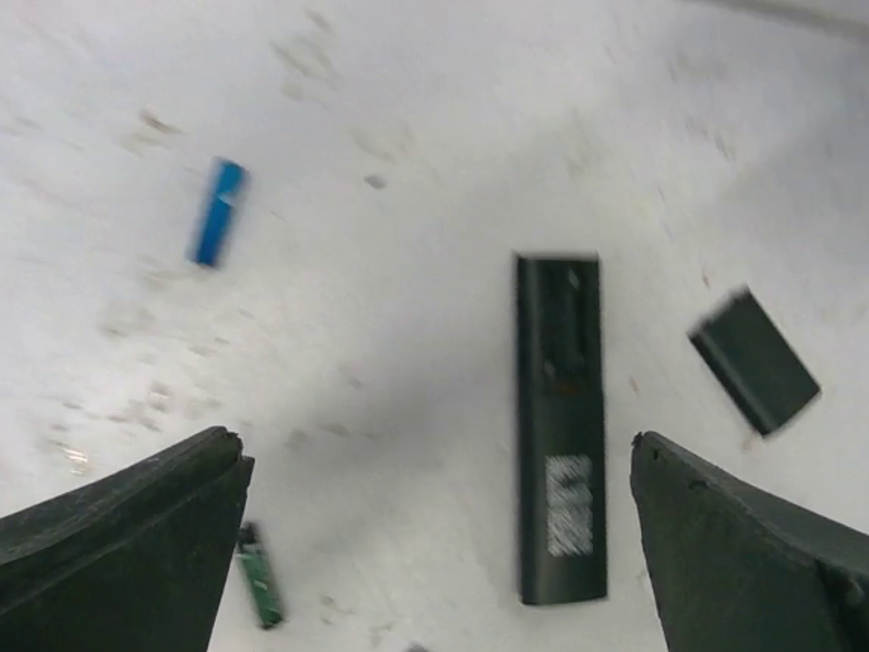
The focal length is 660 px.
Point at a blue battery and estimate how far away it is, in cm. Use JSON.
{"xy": [231, 175], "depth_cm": 26.4}
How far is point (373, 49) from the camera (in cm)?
27.8
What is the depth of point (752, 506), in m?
0.10
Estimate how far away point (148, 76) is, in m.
0.26
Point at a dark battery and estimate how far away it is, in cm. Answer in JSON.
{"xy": [254, 557], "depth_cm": 25.9}
